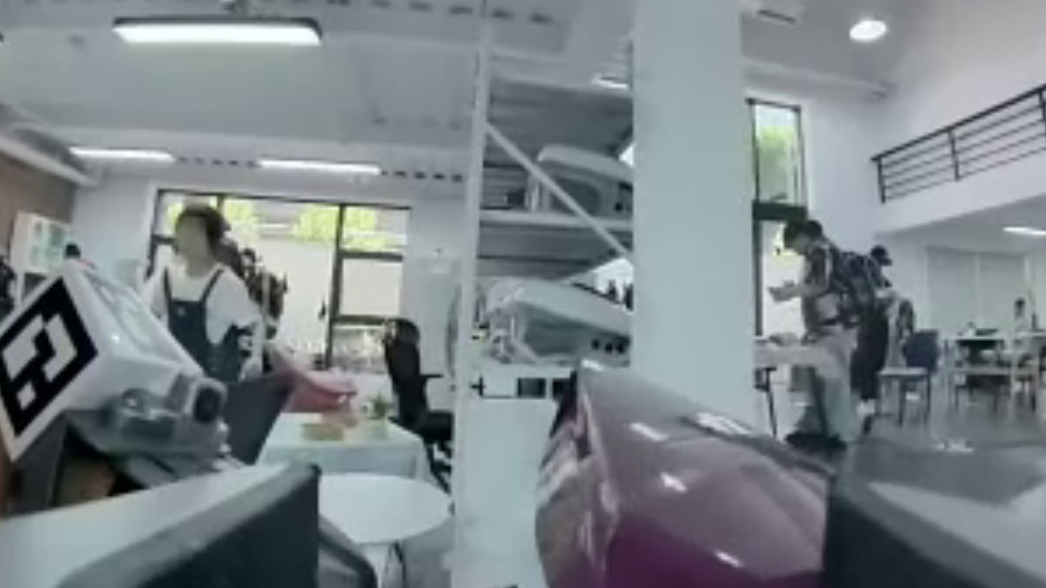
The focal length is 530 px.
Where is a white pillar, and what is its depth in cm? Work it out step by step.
Pixel: (690, 110)
Opposite edges: (638, 131), (746, 128)
Span in pixels = sqrt((746 - 638)**2 + (131 - 128)**2) = 108 px
Real span ~ 29.1 cm
Depth = focal length * real span / span in pixels = 530 * 29.1 / 108 = 142.8 cm
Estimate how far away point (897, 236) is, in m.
7.04
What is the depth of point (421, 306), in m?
6.07
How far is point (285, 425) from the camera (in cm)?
197.4
